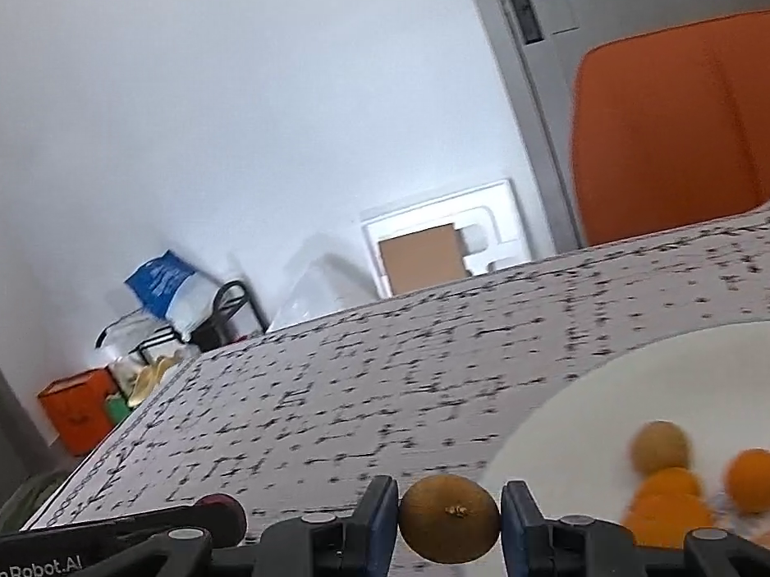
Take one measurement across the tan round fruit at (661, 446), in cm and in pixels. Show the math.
Physical size ≈ 2.6 cm
Opposite edges: (629, 453), (690, 440)
Apparent size = √((690 − 629)² + (453 − 440)²) = 62 px
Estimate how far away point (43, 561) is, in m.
0.121
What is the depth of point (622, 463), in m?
0.254
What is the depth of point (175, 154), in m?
1.797
